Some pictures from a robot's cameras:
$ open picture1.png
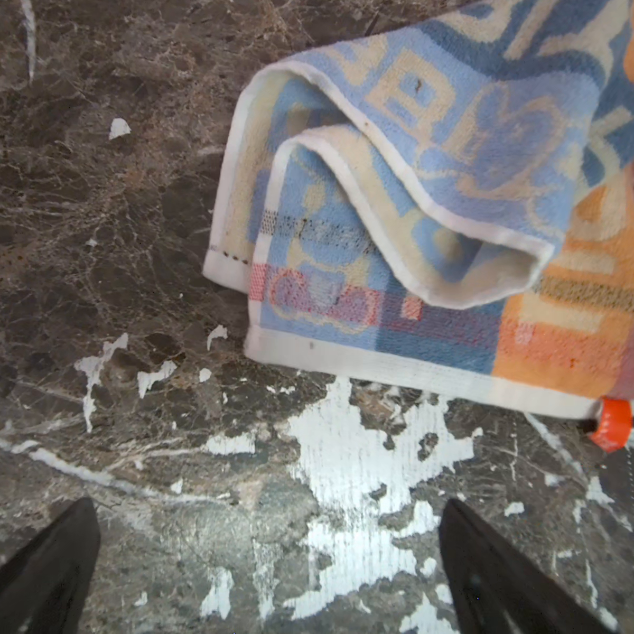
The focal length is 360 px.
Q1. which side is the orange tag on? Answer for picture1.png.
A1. right

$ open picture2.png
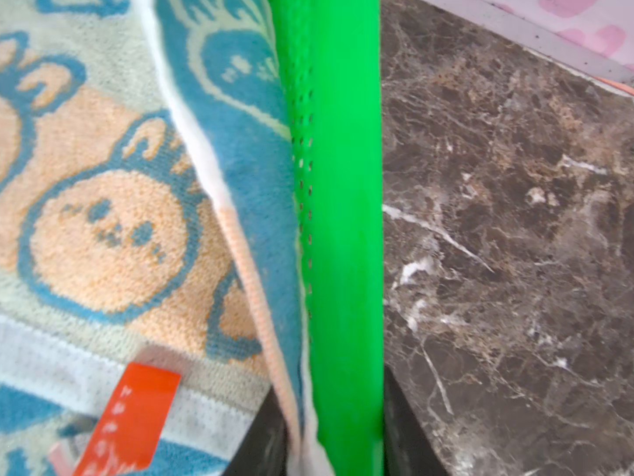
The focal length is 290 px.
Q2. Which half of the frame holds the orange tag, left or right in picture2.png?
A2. left

